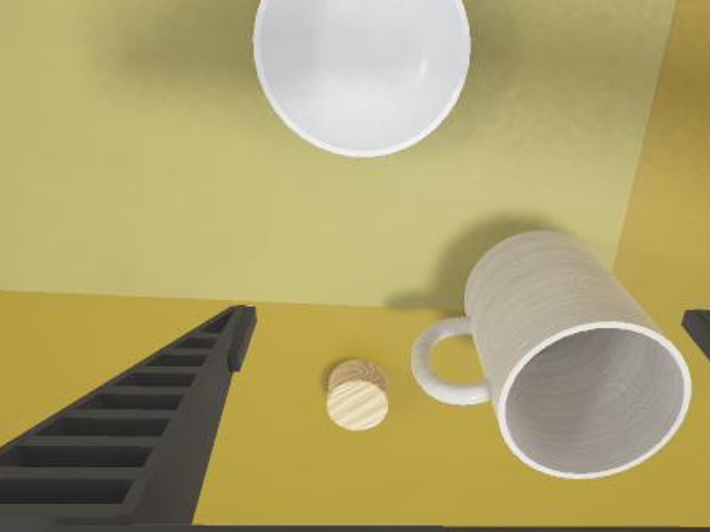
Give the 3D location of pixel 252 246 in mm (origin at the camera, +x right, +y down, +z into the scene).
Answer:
(-59, -12, 347)

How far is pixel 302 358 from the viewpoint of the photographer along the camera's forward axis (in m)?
0.383

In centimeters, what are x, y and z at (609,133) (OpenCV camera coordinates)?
(14.0, -7.3, 31.2)

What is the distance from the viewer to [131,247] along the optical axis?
0.349 meters

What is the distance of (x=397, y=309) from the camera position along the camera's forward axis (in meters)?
0.365

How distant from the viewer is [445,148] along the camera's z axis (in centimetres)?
31.8

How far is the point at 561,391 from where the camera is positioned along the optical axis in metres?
0.336

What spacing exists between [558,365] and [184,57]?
0.276 meters

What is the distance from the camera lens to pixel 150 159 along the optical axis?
0.326m

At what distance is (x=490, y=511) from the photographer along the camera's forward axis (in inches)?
17.24

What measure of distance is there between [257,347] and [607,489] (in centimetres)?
27.4

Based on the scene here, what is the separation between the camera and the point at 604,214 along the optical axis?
1.093 feet

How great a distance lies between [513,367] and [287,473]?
0.227 metres
